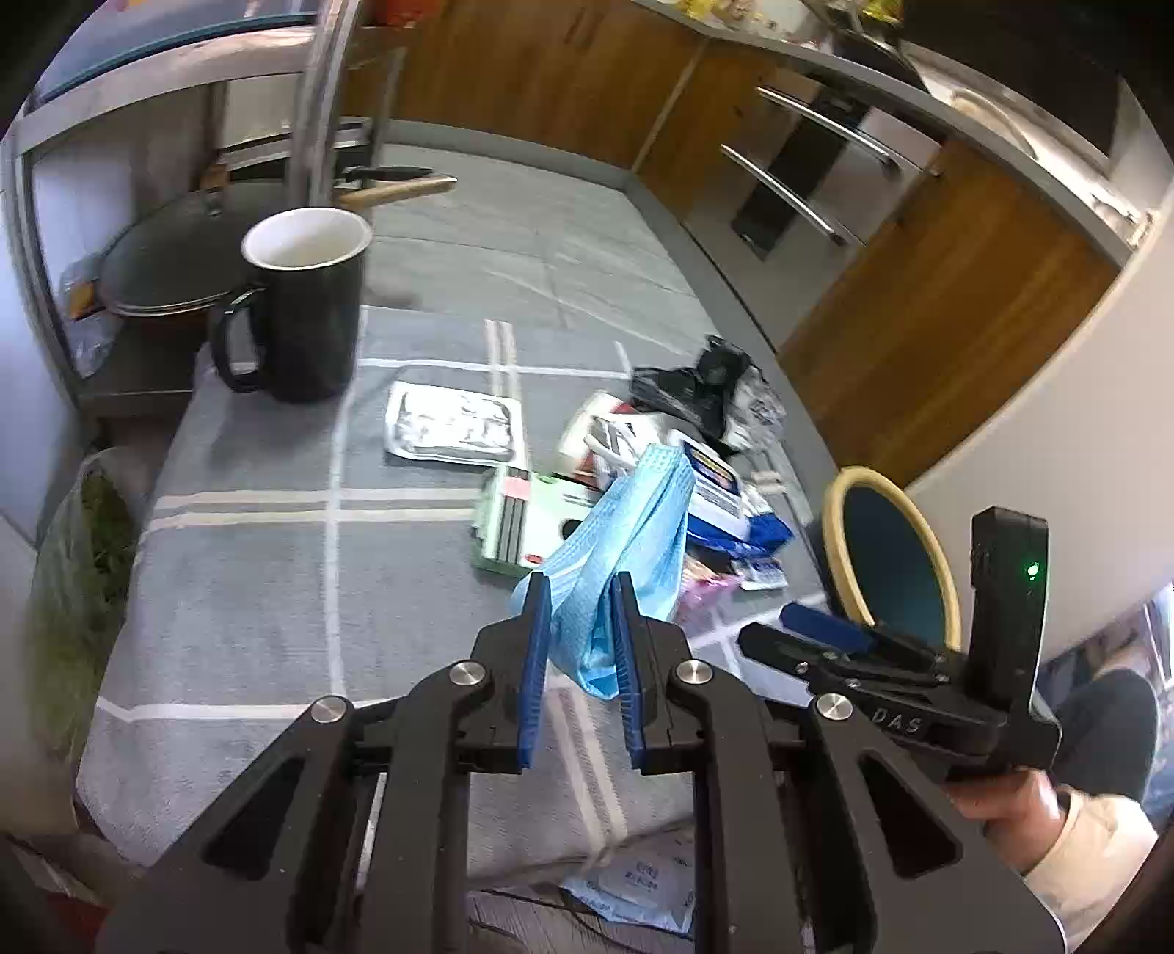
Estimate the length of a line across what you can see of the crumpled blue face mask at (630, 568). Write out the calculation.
Actual size ≈ 4.1 cm
Edge pixels: (576, 531), (676, 600)
Size in the image = √((676 − 576)² + (600 − 531)²) = 121 px
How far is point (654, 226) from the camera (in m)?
1.303
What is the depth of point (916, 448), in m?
0.585
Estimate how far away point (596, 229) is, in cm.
116.0
